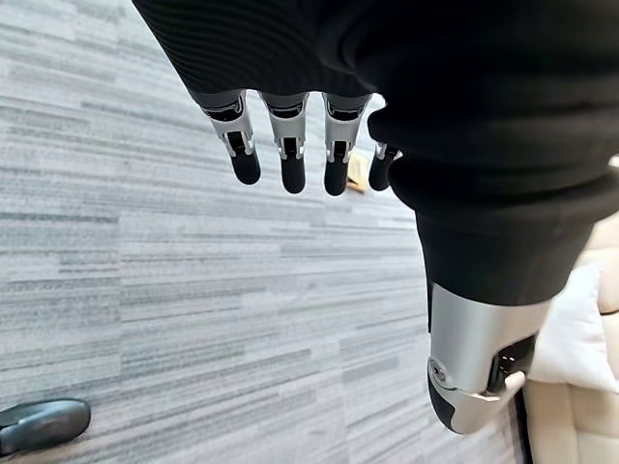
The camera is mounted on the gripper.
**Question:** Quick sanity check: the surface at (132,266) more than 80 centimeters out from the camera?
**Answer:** no

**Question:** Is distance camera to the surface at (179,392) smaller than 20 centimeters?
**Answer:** no

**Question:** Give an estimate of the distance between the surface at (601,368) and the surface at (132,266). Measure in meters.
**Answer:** 1.297 meters

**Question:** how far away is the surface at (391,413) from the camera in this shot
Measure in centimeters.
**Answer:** Roughly 86.3 centimeters.

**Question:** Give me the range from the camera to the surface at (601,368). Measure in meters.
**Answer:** It's roughly 0.913 meters from the lens.

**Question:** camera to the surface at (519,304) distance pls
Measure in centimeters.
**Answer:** The surface at (519,304) sits about 5.6 centimeters away.

